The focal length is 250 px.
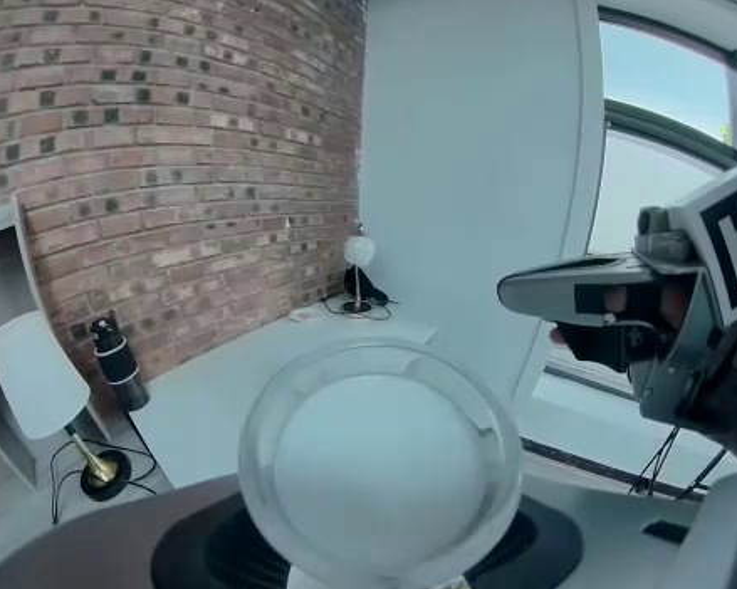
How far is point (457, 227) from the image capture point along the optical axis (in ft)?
3.851

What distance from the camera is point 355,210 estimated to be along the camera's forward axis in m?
1.407

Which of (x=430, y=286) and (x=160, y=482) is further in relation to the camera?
(x=430, y=286)

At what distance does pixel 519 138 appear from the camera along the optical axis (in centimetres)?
94.8

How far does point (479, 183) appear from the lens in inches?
42.56

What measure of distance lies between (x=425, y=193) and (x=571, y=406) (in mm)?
1336

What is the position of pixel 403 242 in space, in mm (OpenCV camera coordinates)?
(182, -274, 1327)

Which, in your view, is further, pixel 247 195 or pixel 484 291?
pixel 484 291

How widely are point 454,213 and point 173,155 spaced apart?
3.614ft

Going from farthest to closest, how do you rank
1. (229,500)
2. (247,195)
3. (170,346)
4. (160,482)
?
(247,195) > (170,346) > (160,482) > (229,500)

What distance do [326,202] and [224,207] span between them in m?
0.525

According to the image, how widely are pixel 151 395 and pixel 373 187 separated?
1327 mm

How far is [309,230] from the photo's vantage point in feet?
3.745

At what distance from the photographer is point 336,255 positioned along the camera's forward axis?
4.428 feet

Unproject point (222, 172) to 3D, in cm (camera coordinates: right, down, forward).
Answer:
(-46.1, -40.9, 73.8)

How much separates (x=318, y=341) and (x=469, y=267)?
0.785 m

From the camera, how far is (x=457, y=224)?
3.842ft

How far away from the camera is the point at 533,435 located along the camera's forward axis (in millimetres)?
1149

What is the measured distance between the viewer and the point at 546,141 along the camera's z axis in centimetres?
89.4

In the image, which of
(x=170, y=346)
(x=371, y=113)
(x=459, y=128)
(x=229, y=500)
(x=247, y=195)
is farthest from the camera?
(x=371, y=113)

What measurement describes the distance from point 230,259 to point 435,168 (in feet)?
3.208

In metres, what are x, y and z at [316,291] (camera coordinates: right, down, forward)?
(-0.259, -0.020, 1.260)

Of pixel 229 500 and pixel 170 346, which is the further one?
pixel 170 346
